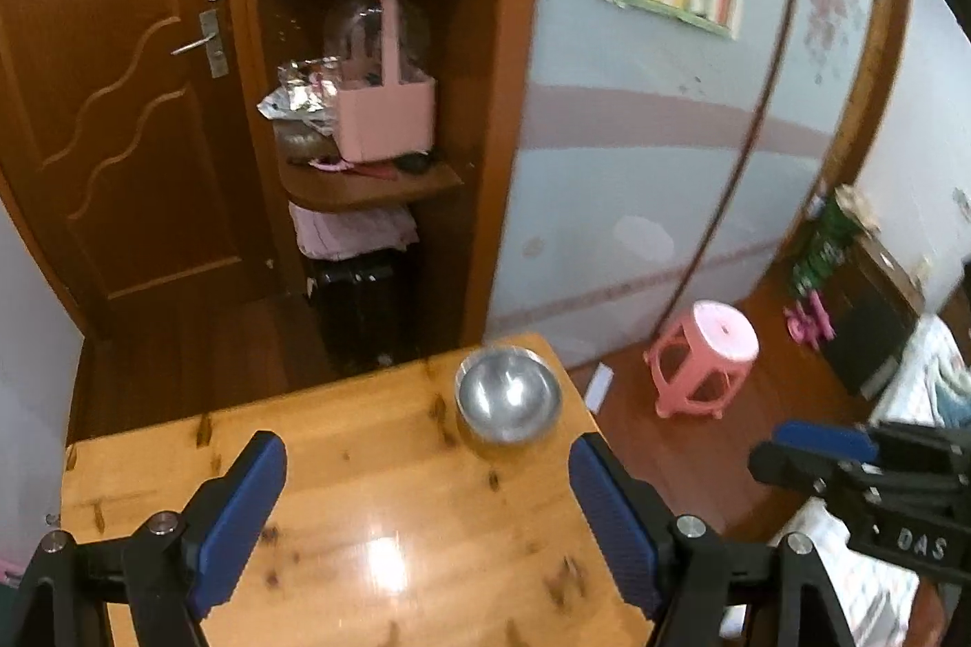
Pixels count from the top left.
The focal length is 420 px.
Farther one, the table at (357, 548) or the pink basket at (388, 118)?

The pink basket is the more distant one.

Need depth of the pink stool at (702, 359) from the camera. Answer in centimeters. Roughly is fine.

Looks like 104 centimeters.

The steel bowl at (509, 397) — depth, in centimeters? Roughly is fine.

44 centimeters or so.

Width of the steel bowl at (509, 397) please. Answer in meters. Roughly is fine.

Maybe 0.11 meters.

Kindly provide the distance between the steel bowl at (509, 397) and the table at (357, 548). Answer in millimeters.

My estimate is 222 millimeters.

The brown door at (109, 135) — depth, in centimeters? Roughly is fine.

I'd estimate 85 centimeters.

